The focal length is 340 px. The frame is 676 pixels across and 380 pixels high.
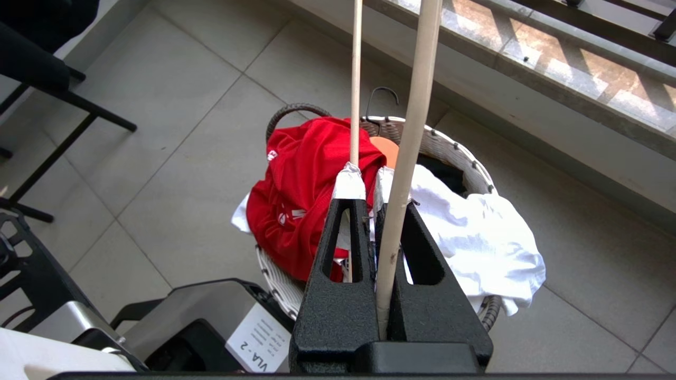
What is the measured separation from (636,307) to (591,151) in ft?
1.034

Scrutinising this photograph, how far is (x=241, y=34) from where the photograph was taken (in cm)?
110.4

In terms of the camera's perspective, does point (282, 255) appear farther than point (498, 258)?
Yes

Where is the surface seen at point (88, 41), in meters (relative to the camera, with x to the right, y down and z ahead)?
(-0.887, -0.520, 1.211)

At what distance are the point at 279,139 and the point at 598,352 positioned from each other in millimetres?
707

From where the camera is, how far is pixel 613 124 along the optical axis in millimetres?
523

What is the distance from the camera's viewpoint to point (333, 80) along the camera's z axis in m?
0.969

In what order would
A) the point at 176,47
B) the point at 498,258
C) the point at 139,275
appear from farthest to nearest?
1. the point at 176,47
2. the point at 139,275
3. the point at 498,258

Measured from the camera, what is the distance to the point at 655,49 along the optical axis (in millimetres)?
475

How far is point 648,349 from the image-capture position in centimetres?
62.8

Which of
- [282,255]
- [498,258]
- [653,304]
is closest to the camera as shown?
[498,258]

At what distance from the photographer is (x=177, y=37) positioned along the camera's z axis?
1.178 meters

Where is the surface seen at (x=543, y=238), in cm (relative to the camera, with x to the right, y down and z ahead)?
(43.3, 10.6, 72.9)

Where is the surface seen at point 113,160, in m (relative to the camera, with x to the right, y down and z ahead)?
(-0.725, -0.091, 1.096)

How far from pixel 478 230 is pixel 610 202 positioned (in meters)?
0.481

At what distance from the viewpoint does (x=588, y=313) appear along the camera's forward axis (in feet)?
2.194

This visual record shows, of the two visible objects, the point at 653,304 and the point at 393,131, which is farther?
the point at 653,304

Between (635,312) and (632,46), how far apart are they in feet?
1.602

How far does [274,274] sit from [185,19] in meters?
1.073

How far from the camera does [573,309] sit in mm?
677

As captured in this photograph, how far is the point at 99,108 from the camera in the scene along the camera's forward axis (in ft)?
3.252

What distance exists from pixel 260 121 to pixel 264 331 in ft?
2.023

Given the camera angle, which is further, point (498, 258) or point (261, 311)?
point (261, 311)
